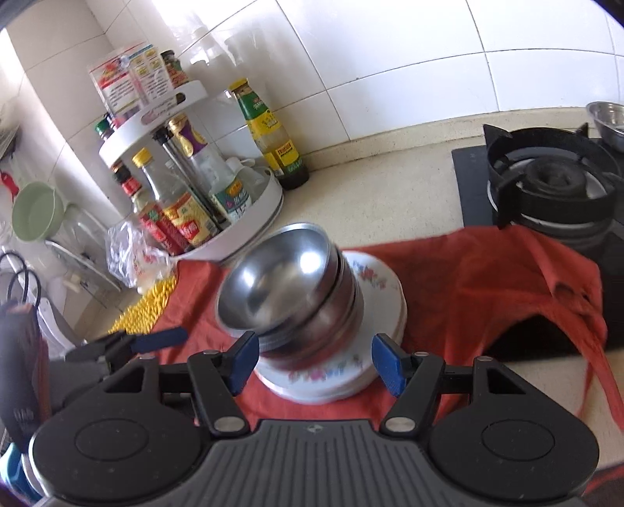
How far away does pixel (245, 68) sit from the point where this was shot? 488mm.
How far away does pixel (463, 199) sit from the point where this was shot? 354mm.
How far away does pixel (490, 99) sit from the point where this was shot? 400mm.
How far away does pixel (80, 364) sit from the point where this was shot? 165mm.
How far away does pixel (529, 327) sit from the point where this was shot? 201mm.
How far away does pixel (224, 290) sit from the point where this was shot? 251mm.
